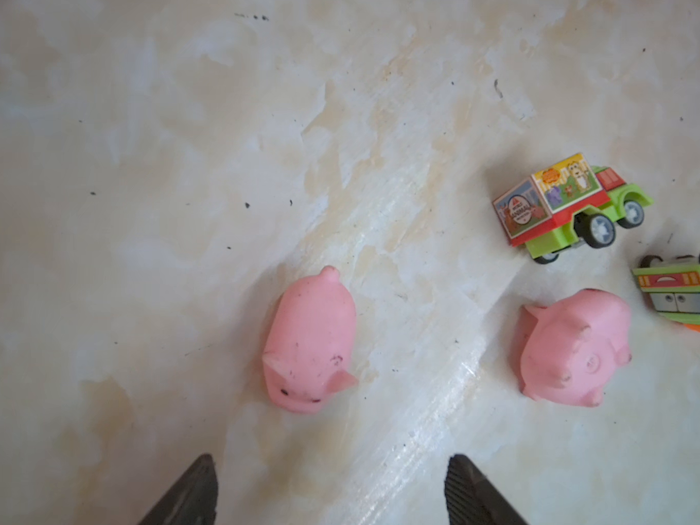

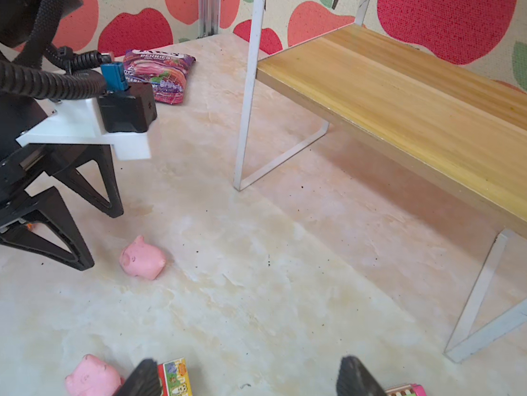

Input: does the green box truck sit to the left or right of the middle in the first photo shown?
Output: Right
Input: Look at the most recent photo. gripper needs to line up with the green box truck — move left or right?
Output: Left
